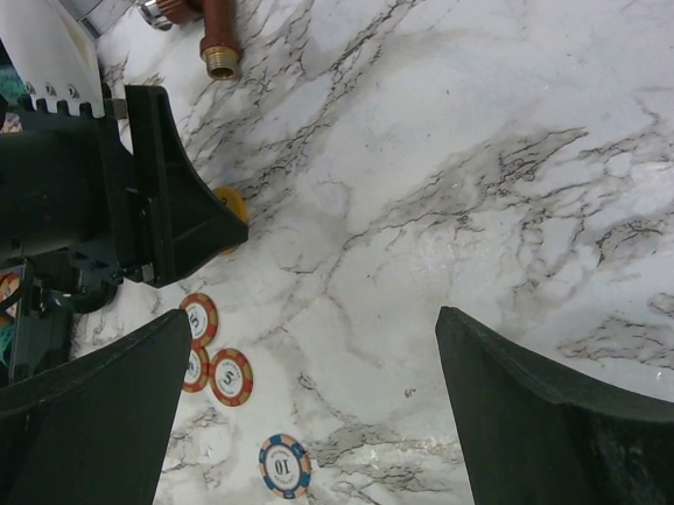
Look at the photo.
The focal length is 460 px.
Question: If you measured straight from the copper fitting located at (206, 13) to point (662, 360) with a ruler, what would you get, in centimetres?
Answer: 32.6

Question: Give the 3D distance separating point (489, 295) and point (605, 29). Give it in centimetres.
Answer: 13.0

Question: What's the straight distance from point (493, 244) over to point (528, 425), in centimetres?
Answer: 15.4

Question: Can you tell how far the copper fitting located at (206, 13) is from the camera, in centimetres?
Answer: 30.7

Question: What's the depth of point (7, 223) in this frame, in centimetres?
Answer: 18.5

